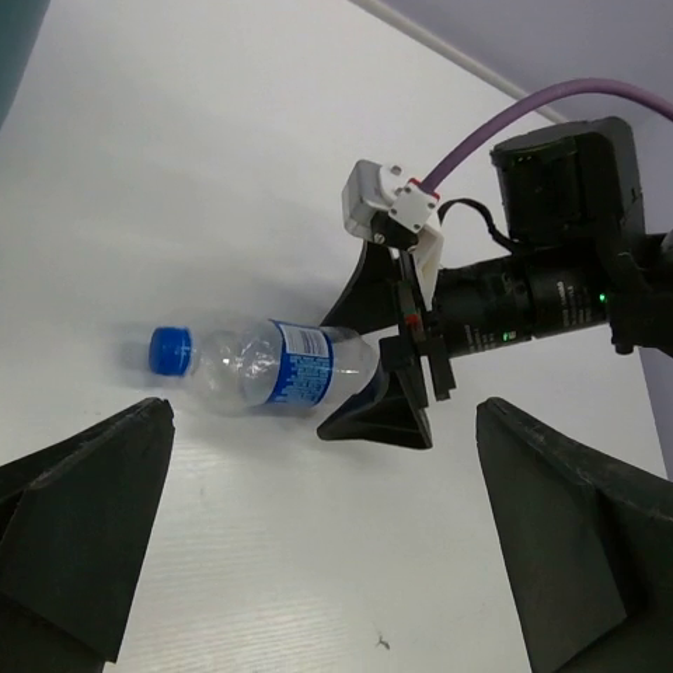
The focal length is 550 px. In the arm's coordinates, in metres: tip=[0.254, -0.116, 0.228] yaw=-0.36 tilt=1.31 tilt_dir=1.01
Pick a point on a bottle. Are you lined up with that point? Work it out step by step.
Bottle: pixel (237, 363)
Going straight down, the gripper lands at: (109, 480)
Error right in the picture: about 0.062 m
Error up in the picture: about 0.075 m
Picture right, in the arm's axes = (cos(yaw), sin(yaw)) = (cos(-0.36), sin(-0.36)) = (0.936, -0.352)
Picture up, in the arm's axes = (-sin(yaw), cos(yaw)) = (0.352, 0.936)
Move = error right * picture right + error up * picture up = 0.062 * (0.936, -0.352) + 0.075 * (0.352, 0.936) = (0.084, 0.048) m
Goal = tip + move = (0.254, -0.116) + (0.084, 0.048) = (0.338, -0.068) m
Distance to move = sqrt(0.084^2 + 0.048^2) = 0.097 m
Lined up (within 0.02 m)? 0.097 >= 0.02, so no
